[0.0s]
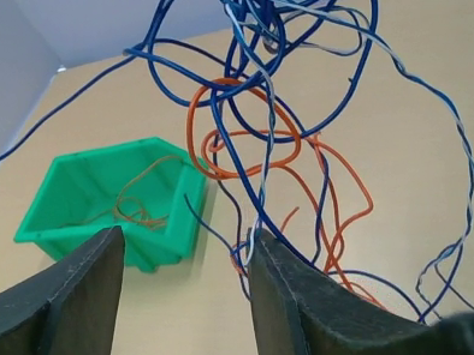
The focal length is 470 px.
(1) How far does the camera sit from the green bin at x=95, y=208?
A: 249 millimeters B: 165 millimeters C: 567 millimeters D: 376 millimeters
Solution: C: 567 millimeters
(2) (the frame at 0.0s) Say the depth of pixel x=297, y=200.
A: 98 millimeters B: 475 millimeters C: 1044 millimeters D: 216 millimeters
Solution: B: 475 millimeters
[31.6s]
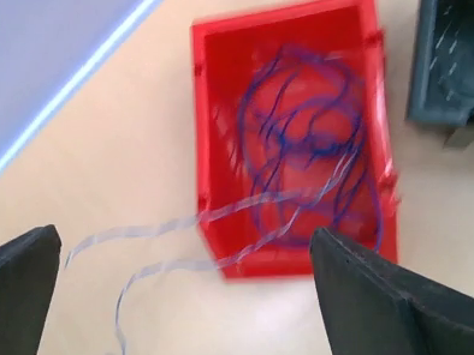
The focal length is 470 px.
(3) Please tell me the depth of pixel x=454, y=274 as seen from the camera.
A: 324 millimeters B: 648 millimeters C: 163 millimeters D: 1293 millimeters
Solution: A: 324 millimeters
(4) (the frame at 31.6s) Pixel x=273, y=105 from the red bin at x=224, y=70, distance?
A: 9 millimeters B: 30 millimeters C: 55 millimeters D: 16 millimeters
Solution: C: 55 millimeters
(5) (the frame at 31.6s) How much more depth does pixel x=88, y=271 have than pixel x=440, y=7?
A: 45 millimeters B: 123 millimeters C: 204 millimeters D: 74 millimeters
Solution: D: 74 millimeters
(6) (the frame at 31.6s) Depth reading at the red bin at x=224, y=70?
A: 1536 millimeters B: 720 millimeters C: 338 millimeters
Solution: C: 338 millimeters
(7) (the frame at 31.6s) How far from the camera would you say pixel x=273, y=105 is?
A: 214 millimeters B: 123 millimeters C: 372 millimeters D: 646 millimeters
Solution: C: 372 millimeters
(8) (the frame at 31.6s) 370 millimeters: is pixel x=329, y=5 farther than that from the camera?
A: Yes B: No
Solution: B: No
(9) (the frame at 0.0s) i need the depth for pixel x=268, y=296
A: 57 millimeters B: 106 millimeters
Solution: B: 106 millimeters
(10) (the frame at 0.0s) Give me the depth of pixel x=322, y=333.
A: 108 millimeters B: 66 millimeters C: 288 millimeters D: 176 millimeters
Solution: B: 66 millimeters
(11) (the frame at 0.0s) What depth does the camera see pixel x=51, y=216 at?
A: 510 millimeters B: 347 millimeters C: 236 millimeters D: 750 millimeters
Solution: A: 510 millimeters
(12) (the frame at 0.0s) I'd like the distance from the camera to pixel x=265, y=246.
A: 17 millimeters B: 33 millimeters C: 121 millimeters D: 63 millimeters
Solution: C: 121 millimeters
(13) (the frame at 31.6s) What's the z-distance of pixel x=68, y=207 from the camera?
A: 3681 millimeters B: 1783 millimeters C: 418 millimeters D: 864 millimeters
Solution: C: 418 millimeters
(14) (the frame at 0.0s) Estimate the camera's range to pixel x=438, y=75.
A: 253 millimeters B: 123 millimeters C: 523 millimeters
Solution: C: 523 millimeters
